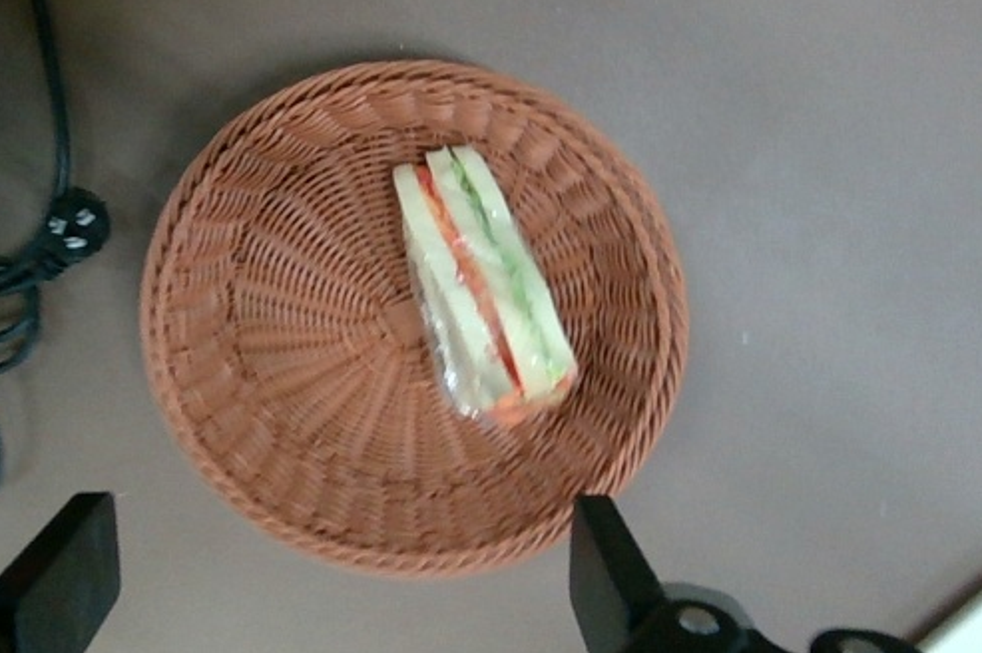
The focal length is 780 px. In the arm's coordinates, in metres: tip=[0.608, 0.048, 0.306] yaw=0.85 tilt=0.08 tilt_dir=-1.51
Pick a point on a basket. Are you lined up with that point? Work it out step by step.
Basket: pixel (265, 347)
Where the gripper would land: (408, 251)
Gap right in the picture ~ -0.089 m
Gap up in the picture ~ -0.069 m
Picture right, in the arm's axes = (cos(yaw), sin(yaw)) = (cos(0.85), sin(0.85)) = (0.660, 0.751)
Picture up, in the arm's axes = (-sin(yaw), cos(yaw)) = (-0.751, 0.660)
Move = gap right * picture right + gap up * picture up = -0.089 * (0.660, 0.751) + (-0.069) * (-0.751, 0.660) = (-0.007, -0.112) m
Goal = tip + move = (0.608, 0.048) + (-0.007, -0.112) = (0.601, -0.064) m
Distance to move = sqrt((-0.007)**2 + (-0.112)**2) = 0.112 m
Lined up (within 0.02 m)? 0.112 >= 0.02, so no
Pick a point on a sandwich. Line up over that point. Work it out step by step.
Sandwich: pixel (483, 293)
Where the gripper would land: (408, 251)
Gap right in the picture ~ 0.036 m
Gap up in the picture ~ -0.009 m
Picture right, in the arm's axes = (cos(yaw), sin(yaw)) = (cos(0.85), sin(0.85)) = (0.660, 0.751)
Picture up, in the arm's axes = (-sin(yaw), cos(yaw)) = (-0.751, 0.660)
Move = gap right * picture right + gap up * picture up = 0.036 * (0.660, 0.751) + (-0.009) * (-0.751, 0.660) = (0.031, 0.021) m
Goal = tip + move = (0.608, 0.048) + (0.031, 0.021) = (0.639, 0.069) m
Distance to move = sqrt(0.031**2 + 0.021**2) = 0.037 m
Lined up before moving (within 0.02 m)? 0.037 >= 0.02, so no
